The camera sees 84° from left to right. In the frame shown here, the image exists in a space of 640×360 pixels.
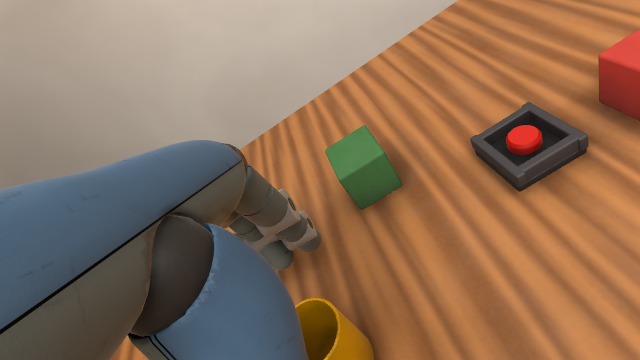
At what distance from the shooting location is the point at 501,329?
9.26 inches

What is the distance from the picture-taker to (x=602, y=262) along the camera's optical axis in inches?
9.08

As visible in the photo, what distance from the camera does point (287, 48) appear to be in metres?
0.975

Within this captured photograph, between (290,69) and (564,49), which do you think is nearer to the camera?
(564,49)

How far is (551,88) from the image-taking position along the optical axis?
341 mm

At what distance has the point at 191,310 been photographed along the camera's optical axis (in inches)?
4.13

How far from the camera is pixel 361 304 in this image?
29.8 cm

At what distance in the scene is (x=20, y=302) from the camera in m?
0.066

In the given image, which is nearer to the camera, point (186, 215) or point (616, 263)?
point (186, 215)

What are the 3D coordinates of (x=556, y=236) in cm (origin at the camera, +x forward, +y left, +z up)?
(25.5, -16.8, -4.0)

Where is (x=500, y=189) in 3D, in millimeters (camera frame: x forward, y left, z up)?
(300, -151, -8)

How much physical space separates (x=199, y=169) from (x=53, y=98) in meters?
0.994

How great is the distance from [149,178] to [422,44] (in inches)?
18.78

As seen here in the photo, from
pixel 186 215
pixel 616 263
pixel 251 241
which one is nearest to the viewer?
pixel 186 215

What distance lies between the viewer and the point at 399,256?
1.011 ft

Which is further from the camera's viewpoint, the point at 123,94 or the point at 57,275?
the point at 123,94

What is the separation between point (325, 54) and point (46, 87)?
0.712 meters

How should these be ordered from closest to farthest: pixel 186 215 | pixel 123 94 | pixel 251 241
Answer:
pixel 186 215
pixel 251 241
pixel 123 94

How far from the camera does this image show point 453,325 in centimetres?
25.2

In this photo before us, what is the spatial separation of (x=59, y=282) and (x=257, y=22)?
0.952m

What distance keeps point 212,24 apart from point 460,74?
0.694 meters

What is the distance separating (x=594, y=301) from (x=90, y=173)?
273 millimetres

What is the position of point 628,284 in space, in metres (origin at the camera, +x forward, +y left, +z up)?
(0.217, -0.187, -0.063)
